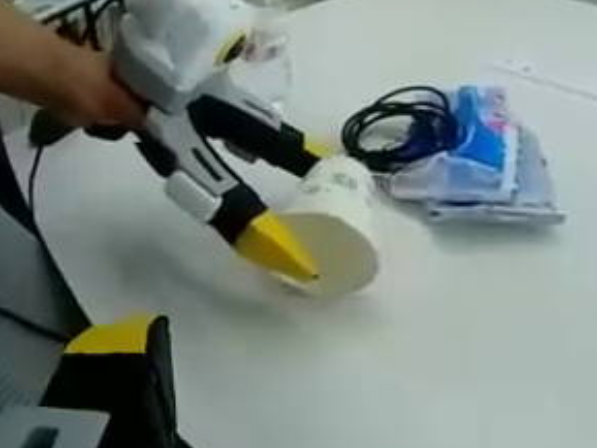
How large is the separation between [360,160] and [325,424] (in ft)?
0.76

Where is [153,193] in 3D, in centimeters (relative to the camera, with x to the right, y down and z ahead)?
(-14.1, -2.4, 40.7)

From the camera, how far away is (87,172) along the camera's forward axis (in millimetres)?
447

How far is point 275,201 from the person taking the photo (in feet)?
1.24

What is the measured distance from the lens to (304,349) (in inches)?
10.48

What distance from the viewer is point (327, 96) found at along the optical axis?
0.52 metres

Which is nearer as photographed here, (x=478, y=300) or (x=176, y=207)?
(x=478, y=300)

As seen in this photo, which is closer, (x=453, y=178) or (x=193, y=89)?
(x=193, y=89)

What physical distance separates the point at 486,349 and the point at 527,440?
0.07 m

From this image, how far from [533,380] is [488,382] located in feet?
0.09

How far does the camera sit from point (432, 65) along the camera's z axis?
0.56 meters

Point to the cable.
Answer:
(401,129)

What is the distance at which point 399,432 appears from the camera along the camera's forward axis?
21.5 centimetres

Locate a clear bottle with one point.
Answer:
[259,32]

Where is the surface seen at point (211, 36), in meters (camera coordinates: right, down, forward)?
(-0.053, -0.101, 0.226)

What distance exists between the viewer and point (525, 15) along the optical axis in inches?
28.86

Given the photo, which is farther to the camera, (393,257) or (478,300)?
(393,257)

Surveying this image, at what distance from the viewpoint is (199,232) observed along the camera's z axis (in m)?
0.36

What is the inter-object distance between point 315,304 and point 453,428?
12.1 centimetres
